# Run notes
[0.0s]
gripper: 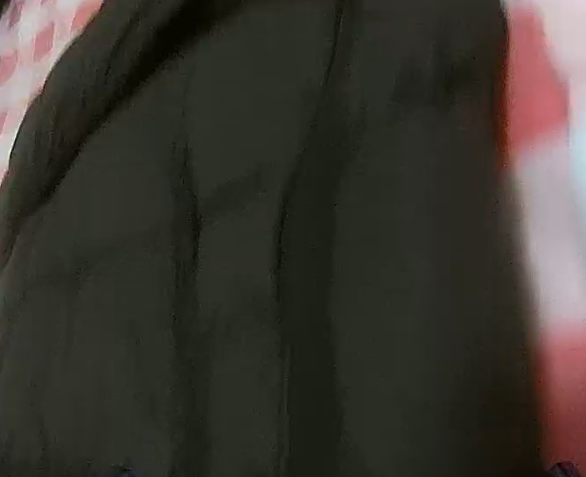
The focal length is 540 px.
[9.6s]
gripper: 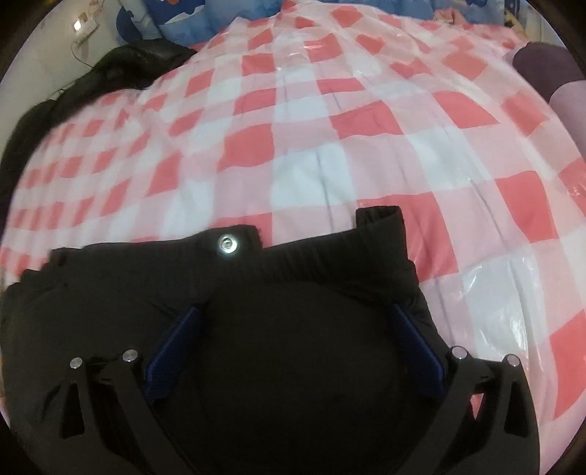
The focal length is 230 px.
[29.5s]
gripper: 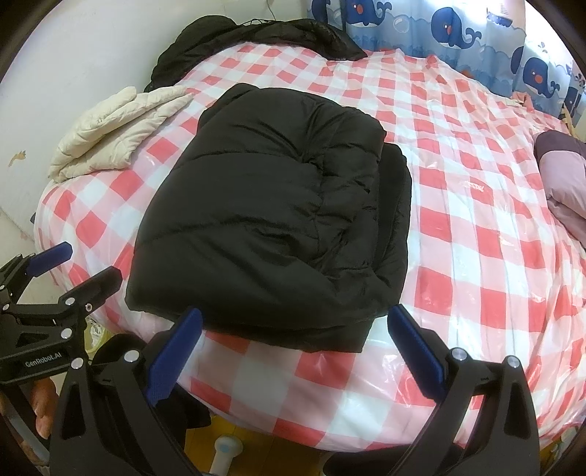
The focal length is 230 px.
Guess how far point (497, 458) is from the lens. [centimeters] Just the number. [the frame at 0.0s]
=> 10.1
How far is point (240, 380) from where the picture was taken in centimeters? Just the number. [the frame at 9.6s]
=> 9.8
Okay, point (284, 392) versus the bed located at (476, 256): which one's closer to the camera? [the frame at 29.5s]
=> point (284, 392)
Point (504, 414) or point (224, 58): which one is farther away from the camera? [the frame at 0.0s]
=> point (224, 58)
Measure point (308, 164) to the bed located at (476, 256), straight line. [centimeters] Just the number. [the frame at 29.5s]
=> 26.1
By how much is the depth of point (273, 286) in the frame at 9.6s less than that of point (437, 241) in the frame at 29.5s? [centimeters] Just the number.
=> 13.5
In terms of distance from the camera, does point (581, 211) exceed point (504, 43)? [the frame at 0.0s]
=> No
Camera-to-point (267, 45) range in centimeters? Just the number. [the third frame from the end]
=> 20.2
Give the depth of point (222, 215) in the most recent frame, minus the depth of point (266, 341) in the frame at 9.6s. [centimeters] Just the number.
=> 3.8
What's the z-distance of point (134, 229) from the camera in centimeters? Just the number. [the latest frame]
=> 30.3
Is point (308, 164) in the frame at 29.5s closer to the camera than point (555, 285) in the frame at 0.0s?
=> No
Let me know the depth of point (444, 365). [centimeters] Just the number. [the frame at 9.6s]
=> 6.3
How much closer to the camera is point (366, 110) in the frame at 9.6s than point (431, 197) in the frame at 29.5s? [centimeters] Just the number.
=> 14.4
